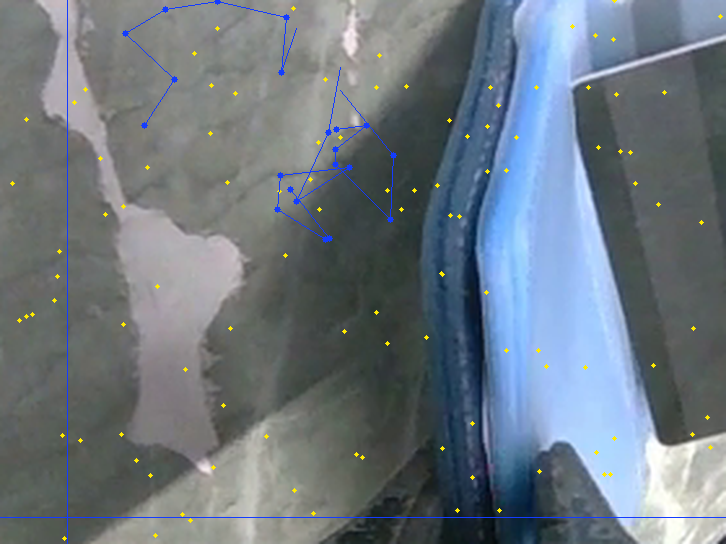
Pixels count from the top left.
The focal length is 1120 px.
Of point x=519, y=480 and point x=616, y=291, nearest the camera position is point x=519, y=480.
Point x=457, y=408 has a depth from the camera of 12.3 centimetres.
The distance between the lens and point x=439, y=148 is 16.3 centimetres.
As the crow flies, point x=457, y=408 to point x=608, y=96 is 6.2 centimetres.
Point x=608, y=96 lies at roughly 16.2 centimetres from the camera.
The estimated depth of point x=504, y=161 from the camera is 13.1 centimetres.
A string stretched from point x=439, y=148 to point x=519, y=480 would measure 5.4 centimetres.
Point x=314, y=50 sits 14.5 centimetres from the camera.
